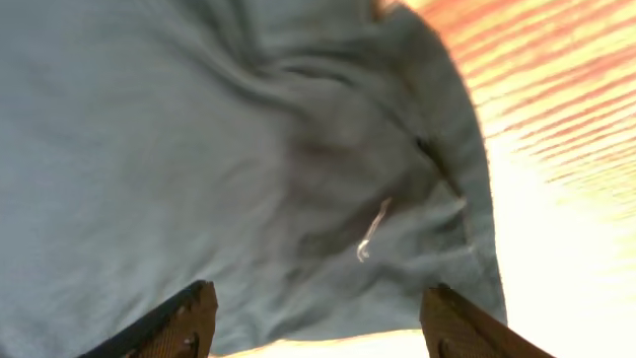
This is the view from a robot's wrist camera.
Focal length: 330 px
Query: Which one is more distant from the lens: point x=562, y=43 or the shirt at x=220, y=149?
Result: the shirt at x=220, y=149
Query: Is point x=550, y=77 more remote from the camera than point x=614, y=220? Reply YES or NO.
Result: NO
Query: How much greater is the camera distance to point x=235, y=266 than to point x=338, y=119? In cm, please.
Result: about 6 centimetres
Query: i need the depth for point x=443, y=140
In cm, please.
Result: about 13 centimetres
